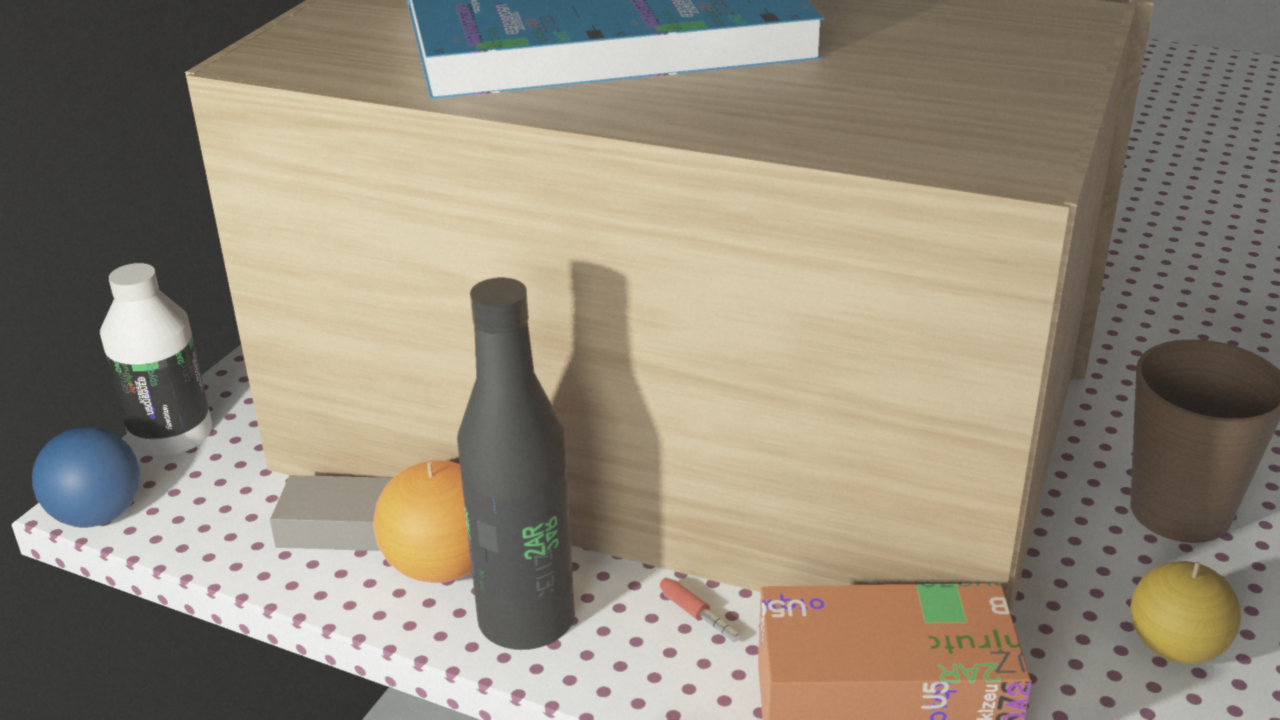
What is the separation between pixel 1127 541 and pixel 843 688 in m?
0.28

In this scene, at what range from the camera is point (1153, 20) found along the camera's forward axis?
3.96m

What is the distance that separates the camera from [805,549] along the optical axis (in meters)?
0.86

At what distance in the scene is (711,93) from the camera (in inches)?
31.77

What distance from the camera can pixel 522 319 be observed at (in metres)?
0.75

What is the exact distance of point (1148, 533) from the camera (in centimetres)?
93.1

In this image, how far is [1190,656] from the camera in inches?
31.94

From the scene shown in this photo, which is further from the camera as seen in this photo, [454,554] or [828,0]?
[828,0]

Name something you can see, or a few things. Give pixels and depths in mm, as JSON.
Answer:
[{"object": "plug", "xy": [695, 607], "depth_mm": 867}, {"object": "cup", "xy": [1193, 449], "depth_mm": 874}]

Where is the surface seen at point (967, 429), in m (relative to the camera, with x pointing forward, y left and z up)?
(0.772, -0.177, -0.037)

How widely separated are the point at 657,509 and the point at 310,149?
30.1cm

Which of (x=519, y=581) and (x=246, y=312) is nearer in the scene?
(x=519, y=581)

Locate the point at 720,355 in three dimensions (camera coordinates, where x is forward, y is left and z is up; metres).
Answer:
(0.807, -0.045, 0.003)

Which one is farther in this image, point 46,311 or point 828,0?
point 46,311

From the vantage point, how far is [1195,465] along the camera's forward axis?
2.890ft

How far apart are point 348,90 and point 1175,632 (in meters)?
0.56

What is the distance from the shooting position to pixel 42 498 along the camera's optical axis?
0.92 metres

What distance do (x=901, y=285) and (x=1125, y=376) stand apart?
1.365 feet
